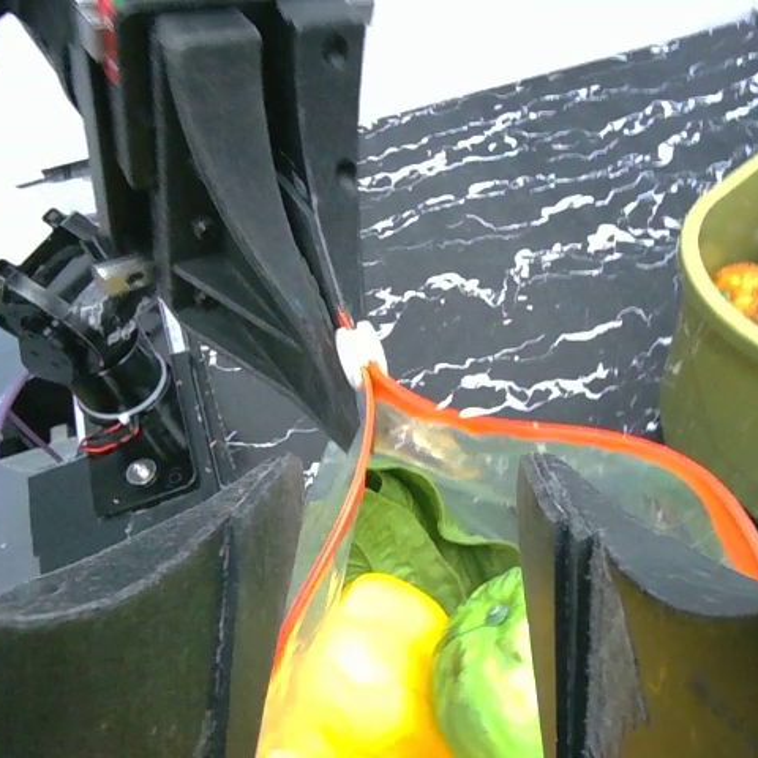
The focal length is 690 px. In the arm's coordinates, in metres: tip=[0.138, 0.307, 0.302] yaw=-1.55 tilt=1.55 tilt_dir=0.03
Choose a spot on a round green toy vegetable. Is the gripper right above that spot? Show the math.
Round green toy vegetable: at (485, 694)
Going straight down, the gripper lands at: (434, 649)
Gap right in the picture: about 0.018 m
Gap up in the picture: about -0.023 m
Picture right, in the arm's axes = (cos(yaw), sin(yaw)) = (cos(-1.55), sin(-1.55)) = (0.021, -1.000)
Picture up, in the arm's axes = (-sin(yaw), cos(yaw)) = (1.000, 0.021)
Move = gap right * picture right + gap up * picture up = 0.018 * (0.021, -1.000) + (-0.023) * (1.000, 0.021) = (-0.023, -0.018) m
Goal = tip + move = (0.138, 0.307) + (-0.023, -0.018) = (0.115, 0.289) m
Distance to move = sqrt((-0.023)^2 + (-0.018)^2) = 0.029 m
Lined up (within 0.02 m)? 0.029 >= 0.02, so no
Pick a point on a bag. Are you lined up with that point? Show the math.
Bag: at (405, 569)
Going straight down, the gripper lands at: (434, 649)
Gap right in the picture: about -0.012 m
Gap up in the picture: about 0.034 m
Picture right, in the arm's axes = (cos(yaw), sin(yaw)) = (cos(-1.55), sin(-1.55)) = (0.021, -1.000)
Picture up, in the arm's axes = (-sin(yaw), cos(yaw)) = (1.000, 0.021)
Move = gap right * picture right + gap up * picture up = -0.012 * (0.021, -1.000) + 0.034 * (1.000, 0.021) = (0.034, 0.013) m
Goal = tip + move = (0.138, 0.307) + (0.034, 0.013) = (0.172, 0.320) m
Distance to move = sqrt(0.034^2 + 0.013^2) = 0.036 m
Lined up (within 0.02 m)? 0.036 >= 0.02, so no
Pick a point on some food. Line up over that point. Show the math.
Food: at (749, 288)
Going straight down, the gripper lands at: (434, 649)
Gap right in the picture: about 0.188 m
Gap up in the picture: about 0.217 m
Picture right, in the arm's axes = (cos(yaw), sin(yaw)) = (cos(-1.55), sin(-1.55)) = (0.021, -1.000)
Picture up, in the arm's axes = (-sin(yaw), cos(yaw)) = (1.000, 0.021)
Move = gap right * picture right + gap up * picture up = 0.188 * (0.021, -1.000) + 0.217 * (1.000, 0.021) = (0.221, -0.183) m
Goal = tip + move = (0.138, 0.307) + (0.221, -0.183) = (0.359, 0.124) m
Distance to move = sqrt(0.221^2 + (-0.183)^2) = 0.287 m
Lined up before moving (within 0.02 m)? 0.287 >= 0.02, so no
